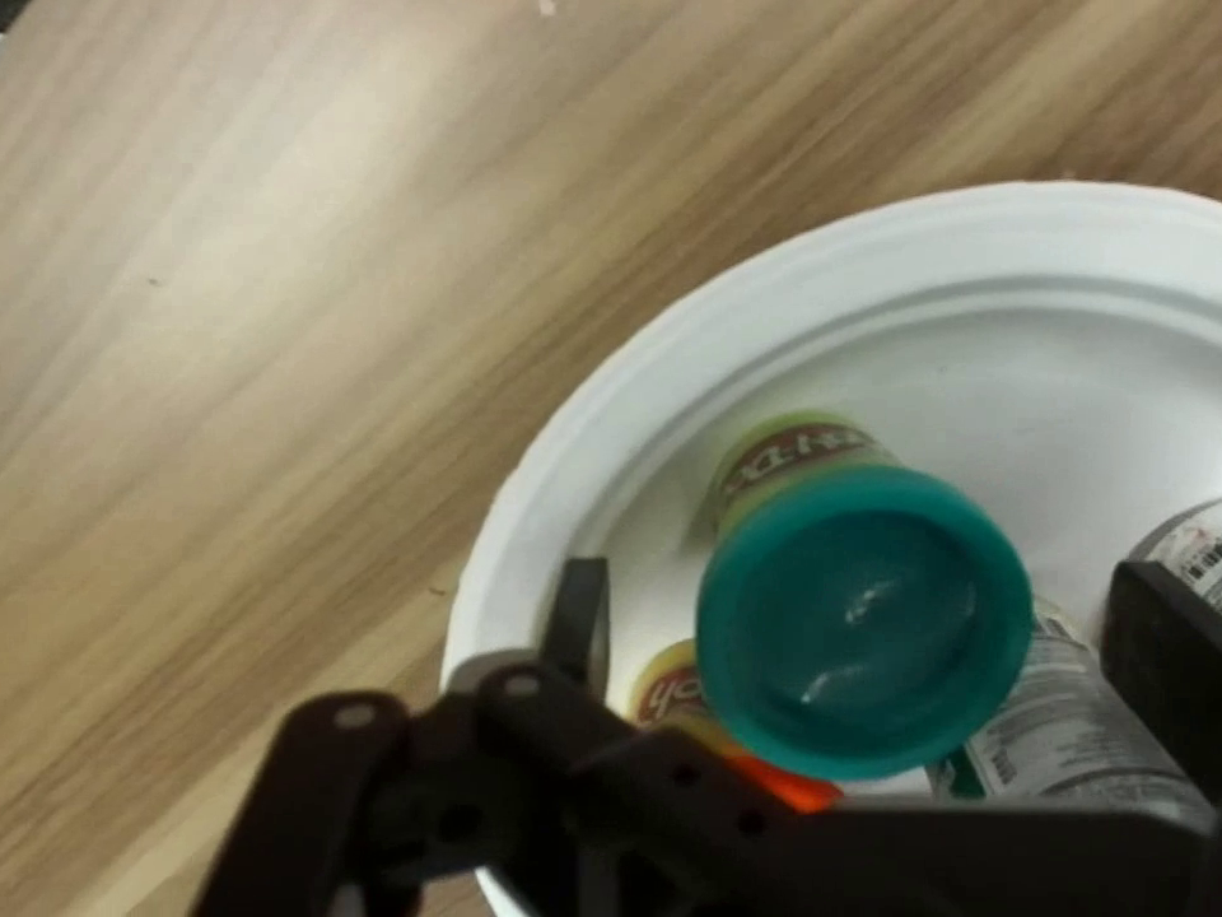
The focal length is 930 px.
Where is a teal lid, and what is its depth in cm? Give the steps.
Pixel: (864, 625)
Edges: (730, 734), (981, 510)
Size in pixels = √((981 - 730)² + (734 - 510)²) = 336 px
Physical size ≈ 5.1 cm
Depth = focal length · physical size / size in pixels = 930 · 5.1 / 336 = 14.1 cm
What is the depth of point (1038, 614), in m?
0.19
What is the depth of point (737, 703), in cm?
14.3
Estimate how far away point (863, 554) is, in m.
0.14
